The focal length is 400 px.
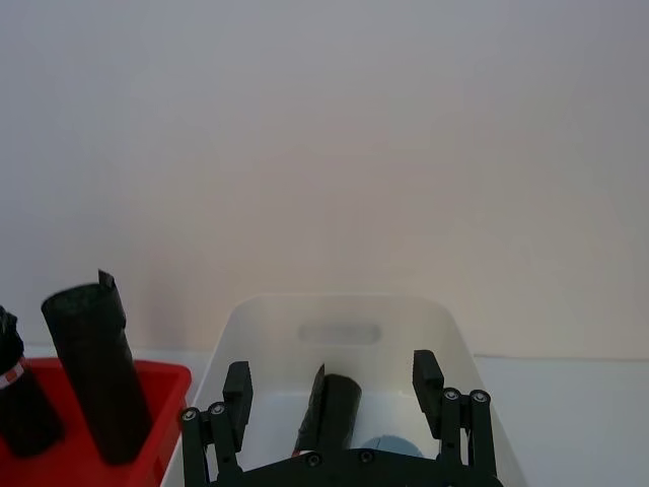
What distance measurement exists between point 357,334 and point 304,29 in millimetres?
260

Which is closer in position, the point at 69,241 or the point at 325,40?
the point at 325,40

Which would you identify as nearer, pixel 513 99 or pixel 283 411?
pixel 513 99

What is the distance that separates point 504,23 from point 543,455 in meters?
0.364

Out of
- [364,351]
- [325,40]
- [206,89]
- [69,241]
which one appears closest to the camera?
[325,40]

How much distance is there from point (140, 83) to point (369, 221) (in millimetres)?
234

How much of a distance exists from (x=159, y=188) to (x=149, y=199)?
0.055 ft

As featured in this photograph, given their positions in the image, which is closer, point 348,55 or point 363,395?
point 348,55

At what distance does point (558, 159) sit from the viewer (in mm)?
343

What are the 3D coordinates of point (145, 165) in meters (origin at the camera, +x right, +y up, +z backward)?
(-0.163, 0.072, -0.368)

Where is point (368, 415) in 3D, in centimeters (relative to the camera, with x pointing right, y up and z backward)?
(4.4, -16.4, -38.1)

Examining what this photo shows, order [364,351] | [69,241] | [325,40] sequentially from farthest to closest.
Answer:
[69,241] → [364,351] → [325,40]

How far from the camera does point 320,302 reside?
0.357 meters

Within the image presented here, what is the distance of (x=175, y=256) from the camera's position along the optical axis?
0.413 m

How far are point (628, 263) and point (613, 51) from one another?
205mm

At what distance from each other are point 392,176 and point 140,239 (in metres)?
0.259

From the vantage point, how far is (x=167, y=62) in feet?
1.065

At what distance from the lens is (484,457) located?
12.9 cm

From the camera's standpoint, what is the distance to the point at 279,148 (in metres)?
0.354

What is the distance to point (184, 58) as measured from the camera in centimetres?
32.2

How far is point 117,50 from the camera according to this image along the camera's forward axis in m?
0.322

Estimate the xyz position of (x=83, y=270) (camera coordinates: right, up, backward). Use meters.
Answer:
(-0.256, -0.028, -0.426)

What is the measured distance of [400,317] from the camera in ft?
1.173
